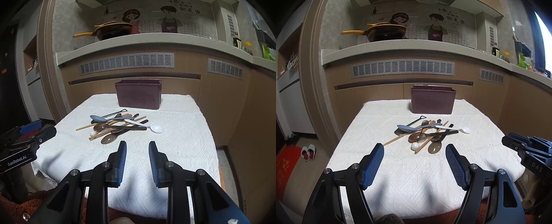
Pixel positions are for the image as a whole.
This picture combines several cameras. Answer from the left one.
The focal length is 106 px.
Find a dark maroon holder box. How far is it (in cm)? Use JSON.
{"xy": [138, 96], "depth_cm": 40.7}
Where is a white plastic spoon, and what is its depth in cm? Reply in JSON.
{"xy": [156, 128], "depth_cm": 30.8}
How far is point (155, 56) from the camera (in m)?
0.477
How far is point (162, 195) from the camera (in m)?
0.147
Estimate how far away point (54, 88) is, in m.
0.573
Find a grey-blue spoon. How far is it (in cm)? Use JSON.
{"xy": [97, 118], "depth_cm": 35.5}
